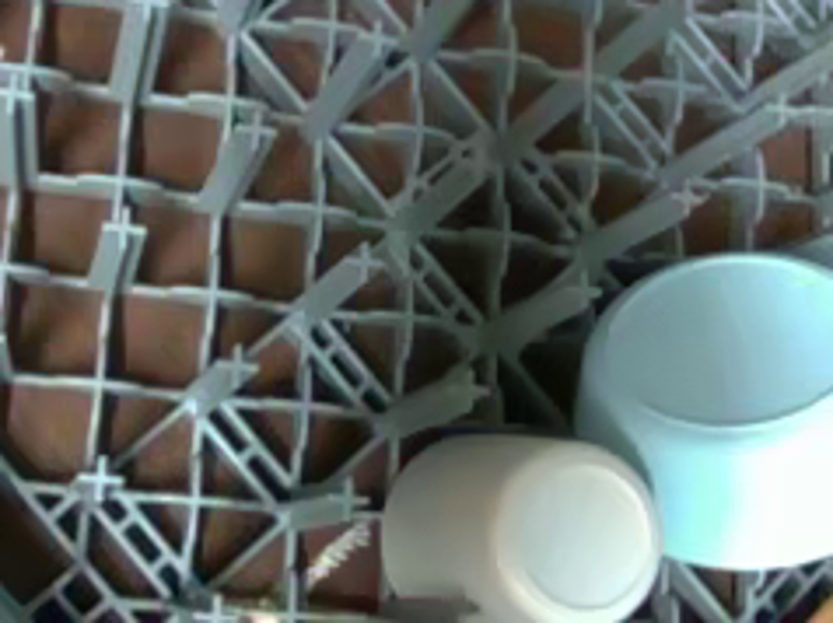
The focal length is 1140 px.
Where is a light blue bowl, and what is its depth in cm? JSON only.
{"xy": [743, 393], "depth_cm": 36.7}
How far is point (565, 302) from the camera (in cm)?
45.4
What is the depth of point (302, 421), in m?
0.43
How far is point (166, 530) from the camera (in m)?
0.41
